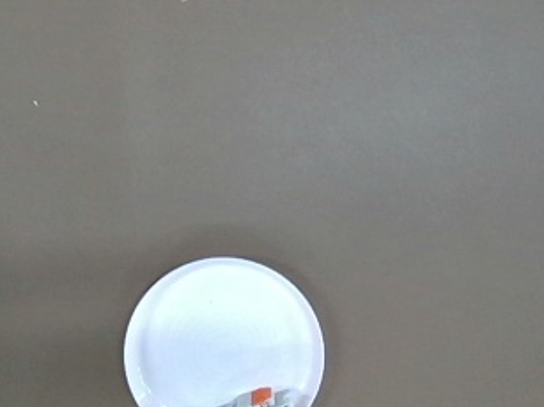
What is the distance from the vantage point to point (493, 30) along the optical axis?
24.84 inches

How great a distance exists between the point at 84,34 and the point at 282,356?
0.35m

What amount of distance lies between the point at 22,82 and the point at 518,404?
21.85 inches

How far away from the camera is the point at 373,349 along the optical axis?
645 mm

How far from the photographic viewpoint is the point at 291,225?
0.64 metres

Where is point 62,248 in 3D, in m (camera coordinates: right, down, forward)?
(-0.196, 0.043, 0.639)

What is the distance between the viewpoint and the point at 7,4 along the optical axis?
627 mm

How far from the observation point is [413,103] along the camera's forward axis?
63.4 cm

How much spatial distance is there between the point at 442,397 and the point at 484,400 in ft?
0.13

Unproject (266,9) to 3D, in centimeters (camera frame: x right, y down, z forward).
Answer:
(-0.5, -17.7, 62.9)

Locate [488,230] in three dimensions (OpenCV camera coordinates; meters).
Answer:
(0.201, 0.026, 0.640)

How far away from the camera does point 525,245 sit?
25.24 inches

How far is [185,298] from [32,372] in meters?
0.16

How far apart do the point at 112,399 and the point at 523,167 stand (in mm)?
443

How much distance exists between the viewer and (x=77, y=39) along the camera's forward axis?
2.064 feet

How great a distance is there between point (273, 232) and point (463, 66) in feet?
0.76

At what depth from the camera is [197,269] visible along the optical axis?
24.87 inches

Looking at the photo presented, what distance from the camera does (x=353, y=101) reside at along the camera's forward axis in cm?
63.3
